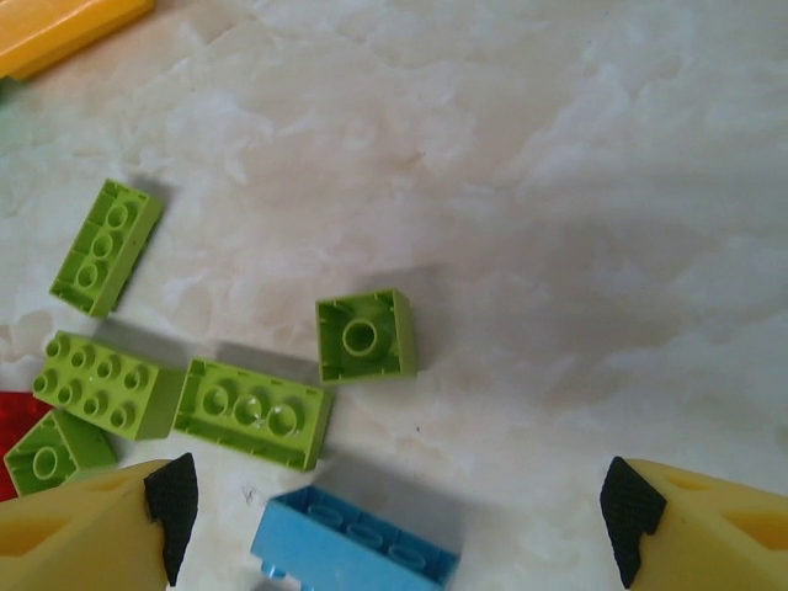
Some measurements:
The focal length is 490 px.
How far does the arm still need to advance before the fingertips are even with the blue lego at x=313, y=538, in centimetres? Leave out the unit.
3.7

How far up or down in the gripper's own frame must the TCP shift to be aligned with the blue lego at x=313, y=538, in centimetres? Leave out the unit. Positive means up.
-6.4

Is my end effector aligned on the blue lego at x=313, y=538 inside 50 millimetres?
Nope

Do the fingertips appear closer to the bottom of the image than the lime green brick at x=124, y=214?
Yep

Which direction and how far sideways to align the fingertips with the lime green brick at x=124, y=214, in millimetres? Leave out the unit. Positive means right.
-130

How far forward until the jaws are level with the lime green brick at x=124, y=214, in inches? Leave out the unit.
6.3

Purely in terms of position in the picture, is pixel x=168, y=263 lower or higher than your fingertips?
Higher

